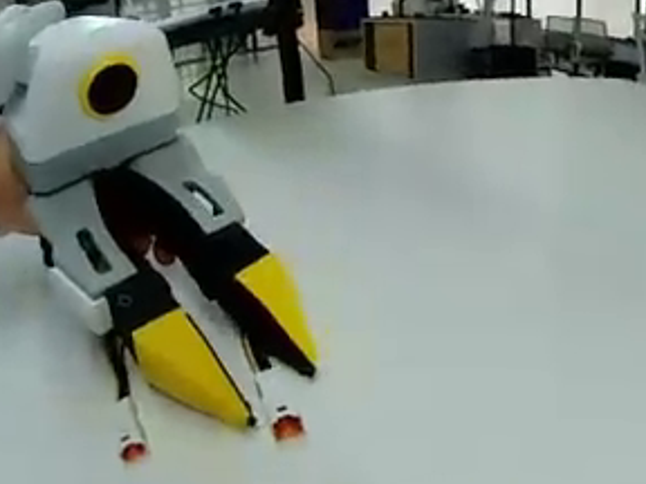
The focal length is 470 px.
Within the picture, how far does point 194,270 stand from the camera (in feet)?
0.661

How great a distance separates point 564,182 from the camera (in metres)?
0.330

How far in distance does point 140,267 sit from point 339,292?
0.308ft

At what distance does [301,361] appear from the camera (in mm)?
174

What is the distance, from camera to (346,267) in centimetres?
24.4

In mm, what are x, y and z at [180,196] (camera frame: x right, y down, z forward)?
(-63, -22, 204)

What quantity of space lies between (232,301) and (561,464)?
0.451 ft

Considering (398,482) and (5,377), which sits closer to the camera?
(398,482)

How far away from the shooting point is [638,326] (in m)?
0.180

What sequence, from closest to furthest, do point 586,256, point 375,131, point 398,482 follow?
point 398,482 < point 586,256 < point 375,131

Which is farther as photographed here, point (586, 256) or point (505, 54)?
point (505, 54)

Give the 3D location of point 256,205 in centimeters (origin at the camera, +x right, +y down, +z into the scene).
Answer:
(-4.6, -2.6, 32.9)

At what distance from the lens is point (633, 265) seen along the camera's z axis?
0.223m

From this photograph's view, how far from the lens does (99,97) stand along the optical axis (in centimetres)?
17.2

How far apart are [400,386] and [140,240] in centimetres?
14.5

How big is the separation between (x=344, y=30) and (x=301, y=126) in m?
5.759

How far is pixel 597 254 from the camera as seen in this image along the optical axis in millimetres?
237

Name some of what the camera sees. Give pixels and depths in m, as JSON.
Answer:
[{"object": "desk", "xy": [640, 326], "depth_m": 0.180}]
